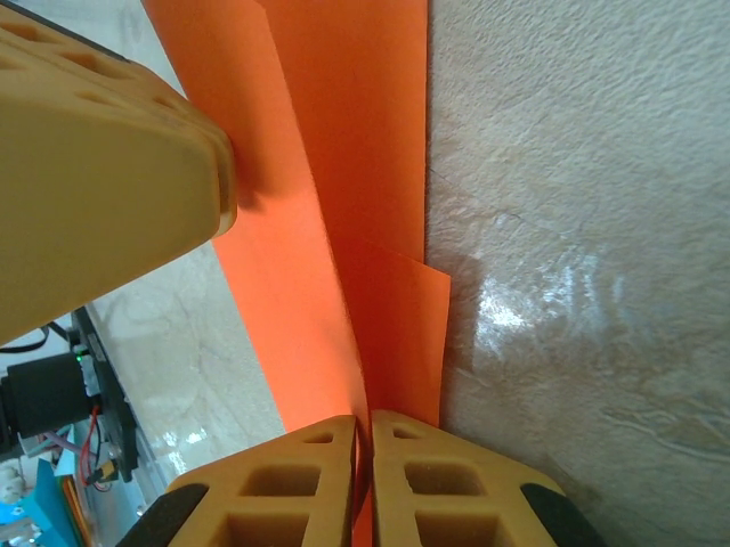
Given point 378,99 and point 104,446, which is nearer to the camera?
point 378,99

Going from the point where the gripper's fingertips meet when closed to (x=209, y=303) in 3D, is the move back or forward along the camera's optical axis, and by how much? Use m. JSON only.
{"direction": "forward", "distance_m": 0.075}

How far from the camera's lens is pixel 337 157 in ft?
0.257

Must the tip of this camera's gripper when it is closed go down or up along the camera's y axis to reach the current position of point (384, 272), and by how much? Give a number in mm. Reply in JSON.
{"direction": "up", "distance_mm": 33}

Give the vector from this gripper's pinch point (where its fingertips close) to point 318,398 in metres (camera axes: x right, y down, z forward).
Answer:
(-0.011, -0.004, 0.012)

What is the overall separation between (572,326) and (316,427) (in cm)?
4.8

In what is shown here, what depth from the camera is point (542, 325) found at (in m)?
0.065

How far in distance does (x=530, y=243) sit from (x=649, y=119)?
0.021 meters

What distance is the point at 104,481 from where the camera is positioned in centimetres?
38.8

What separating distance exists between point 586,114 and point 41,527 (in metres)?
0.913

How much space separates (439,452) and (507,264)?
0.032 metres

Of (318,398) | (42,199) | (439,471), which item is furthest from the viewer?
(318,398)

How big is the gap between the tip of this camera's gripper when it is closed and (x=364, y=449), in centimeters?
0.5

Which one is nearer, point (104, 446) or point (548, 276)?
point (548, 276)

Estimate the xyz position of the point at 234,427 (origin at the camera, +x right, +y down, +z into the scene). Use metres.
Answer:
(-0.049, 0.060, 0.171)

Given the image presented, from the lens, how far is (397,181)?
0.078 metres

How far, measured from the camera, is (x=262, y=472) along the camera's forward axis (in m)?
0.071

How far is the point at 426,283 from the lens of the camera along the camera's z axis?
0.078 metres

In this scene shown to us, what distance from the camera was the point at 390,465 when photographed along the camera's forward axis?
0.226 ft

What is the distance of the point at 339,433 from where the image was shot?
0.262 ft

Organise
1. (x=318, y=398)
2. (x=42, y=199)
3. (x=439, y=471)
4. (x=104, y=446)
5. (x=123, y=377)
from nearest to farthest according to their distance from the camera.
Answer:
(x=42, y=199)
(x=439, y=471)
(x=318, y=398)
(x=123, y=377)
(x=104, y=446)

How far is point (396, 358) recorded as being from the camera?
3.37 inches

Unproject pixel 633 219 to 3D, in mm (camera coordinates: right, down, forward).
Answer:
(33, -6, 53)

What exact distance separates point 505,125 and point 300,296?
0.167 ft

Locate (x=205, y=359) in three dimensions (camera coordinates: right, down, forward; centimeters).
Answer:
(-6.4, 3.6, 18.3)

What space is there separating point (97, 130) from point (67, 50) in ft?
0.118

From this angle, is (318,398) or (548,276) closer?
(548,276)
